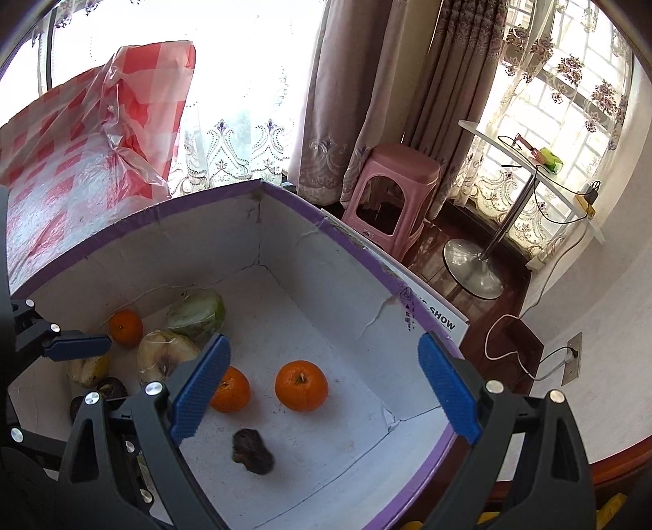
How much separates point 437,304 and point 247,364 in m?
0.236

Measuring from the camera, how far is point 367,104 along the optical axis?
0.775 m

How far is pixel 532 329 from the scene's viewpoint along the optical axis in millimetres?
880

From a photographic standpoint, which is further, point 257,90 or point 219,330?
point 257,90

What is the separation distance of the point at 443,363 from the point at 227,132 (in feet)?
3.468

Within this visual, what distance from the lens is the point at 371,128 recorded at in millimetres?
821

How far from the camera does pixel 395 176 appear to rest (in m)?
0.891

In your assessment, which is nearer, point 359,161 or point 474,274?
point 359,161

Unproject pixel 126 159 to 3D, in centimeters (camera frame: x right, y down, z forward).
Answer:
(-24.5, -13.4, 21.5)

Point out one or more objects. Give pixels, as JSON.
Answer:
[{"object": "dark fruit", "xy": [252, 445]}]

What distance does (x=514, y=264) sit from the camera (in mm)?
1258

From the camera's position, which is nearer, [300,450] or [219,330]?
[300,450]

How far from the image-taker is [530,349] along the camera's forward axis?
903mm

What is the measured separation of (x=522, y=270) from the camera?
4.015ft

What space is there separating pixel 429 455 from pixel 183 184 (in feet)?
3.639

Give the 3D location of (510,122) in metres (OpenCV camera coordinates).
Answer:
(1.086, -0.853, 0.982)

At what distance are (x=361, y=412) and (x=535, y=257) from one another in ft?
5.015

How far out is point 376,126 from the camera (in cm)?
81.9
